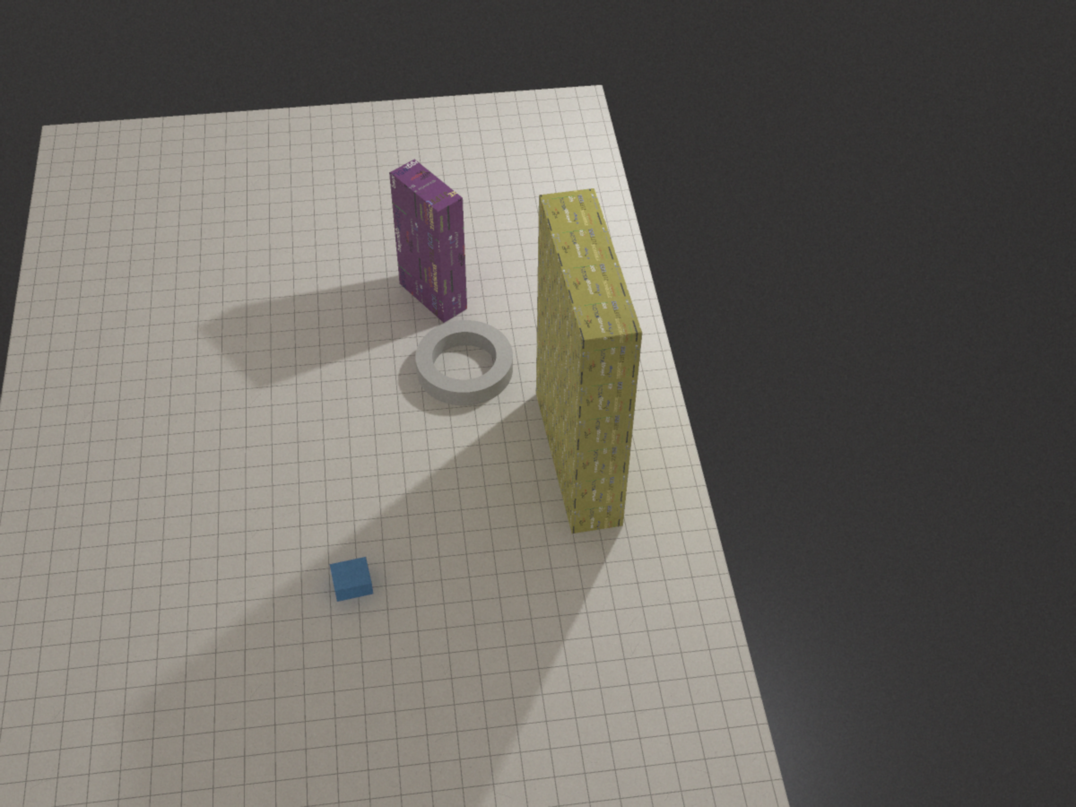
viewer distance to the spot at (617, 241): 1.80 m
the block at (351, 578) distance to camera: 1.44 m
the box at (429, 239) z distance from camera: 1.61 m
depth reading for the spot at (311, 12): 3.20 m
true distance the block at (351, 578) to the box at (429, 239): 0.42 m
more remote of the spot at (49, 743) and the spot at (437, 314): the spot at (437, 314)
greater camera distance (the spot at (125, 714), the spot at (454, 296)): the spot at (454, 296)
